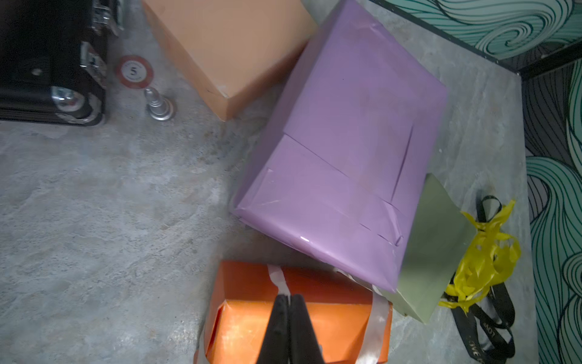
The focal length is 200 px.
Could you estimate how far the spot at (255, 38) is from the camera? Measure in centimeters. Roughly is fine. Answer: It's 24 cm away.
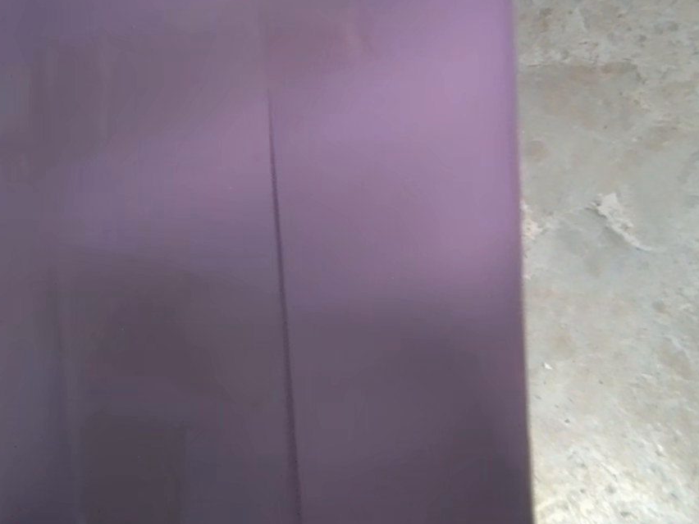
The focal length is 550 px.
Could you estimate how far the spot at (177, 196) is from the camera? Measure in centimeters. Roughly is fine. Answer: It's 9 cm away.
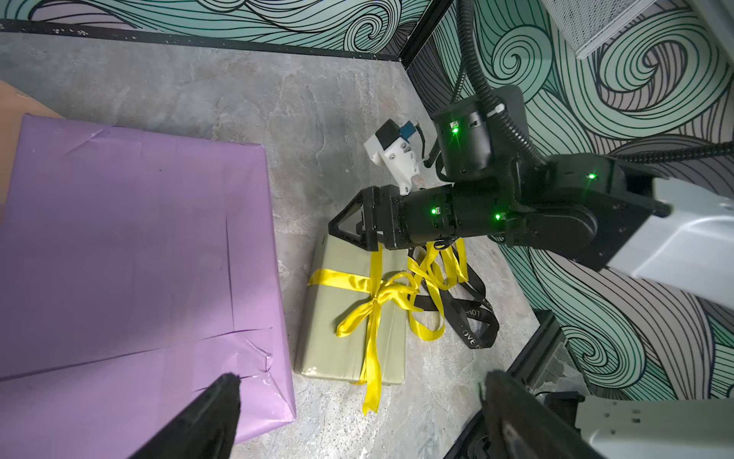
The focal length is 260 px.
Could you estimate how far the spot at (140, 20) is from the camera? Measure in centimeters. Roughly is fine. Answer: It's 38 cm away.
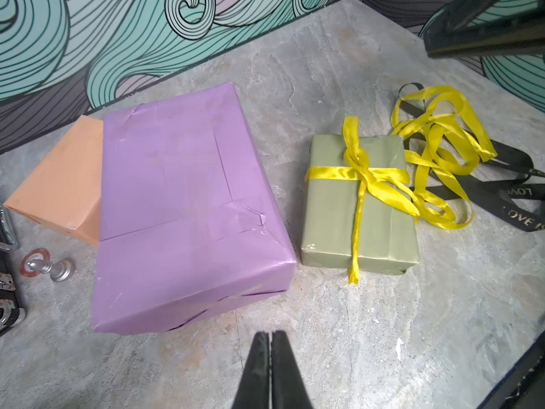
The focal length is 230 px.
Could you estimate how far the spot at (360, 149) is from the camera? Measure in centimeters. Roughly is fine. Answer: It's 32 cm away.
